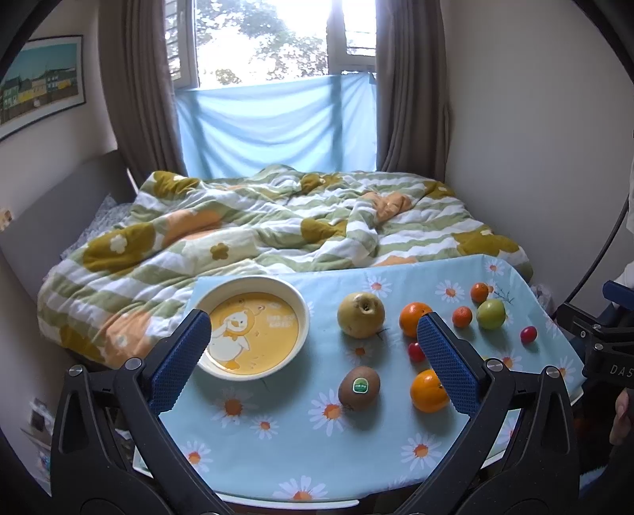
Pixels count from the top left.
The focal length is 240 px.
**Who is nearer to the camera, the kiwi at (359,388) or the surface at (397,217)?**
kiwi at (359,388)

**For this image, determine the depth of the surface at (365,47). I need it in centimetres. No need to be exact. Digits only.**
116

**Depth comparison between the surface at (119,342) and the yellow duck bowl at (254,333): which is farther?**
surface at (119,342)

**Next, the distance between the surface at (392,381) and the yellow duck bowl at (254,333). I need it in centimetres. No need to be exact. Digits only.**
22

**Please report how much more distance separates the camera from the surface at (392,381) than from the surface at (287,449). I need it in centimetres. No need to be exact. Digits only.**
7

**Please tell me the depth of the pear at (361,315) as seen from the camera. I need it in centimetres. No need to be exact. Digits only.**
32

